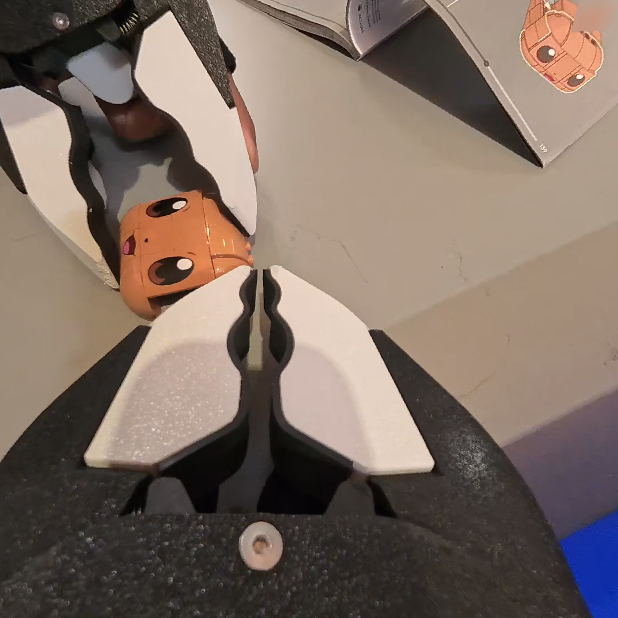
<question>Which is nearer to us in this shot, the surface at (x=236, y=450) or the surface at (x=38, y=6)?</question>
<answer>The surface at (x=236, y=450)</answer>
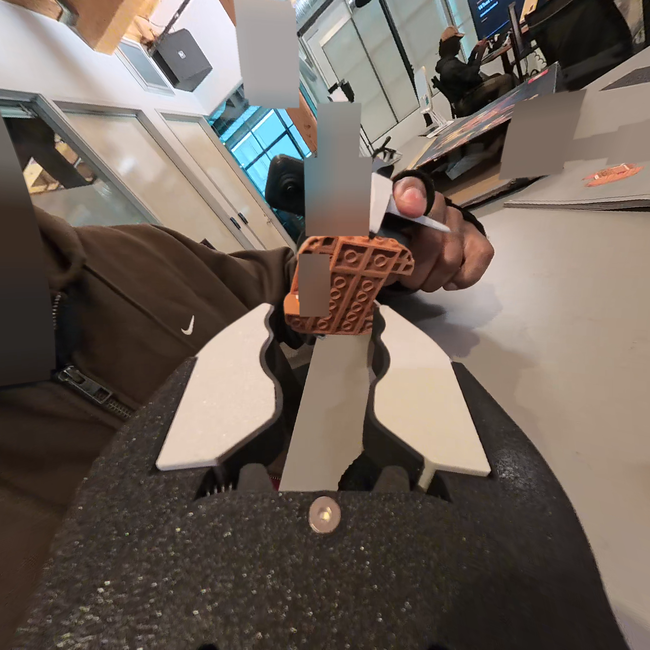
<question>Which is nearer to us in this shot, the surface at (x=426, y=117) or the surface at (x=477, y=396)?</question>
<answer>The surface at (x=477, y=396)</answer>
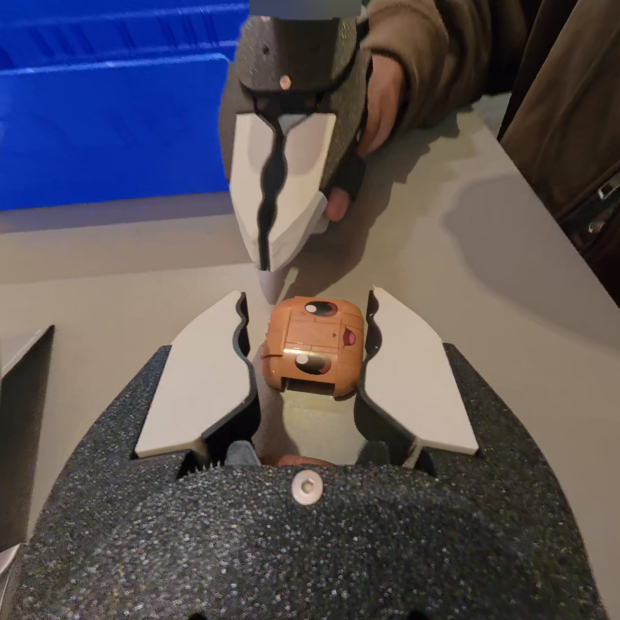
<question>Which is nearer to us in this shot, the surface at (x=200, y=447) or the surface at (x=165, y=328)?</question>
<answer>The surface at (x=200, y=447)</answer>
